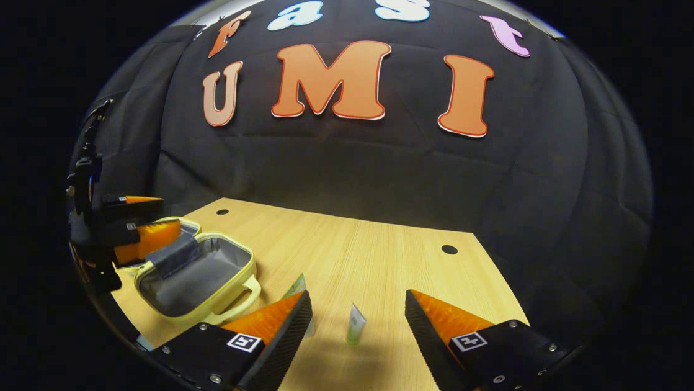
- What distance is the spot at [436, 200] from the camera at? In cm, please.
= 58.2
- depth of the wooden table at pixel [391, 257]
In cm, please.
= 49.2
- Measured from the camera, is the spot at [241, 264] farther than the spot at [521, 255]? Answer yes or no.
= No
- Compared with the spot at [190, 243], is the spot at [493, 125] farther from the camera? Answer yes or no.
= Yes
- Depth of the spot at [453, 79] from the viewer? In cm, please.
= 39.7
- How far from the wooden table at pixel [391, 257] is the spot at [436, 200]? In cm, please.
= 25.3
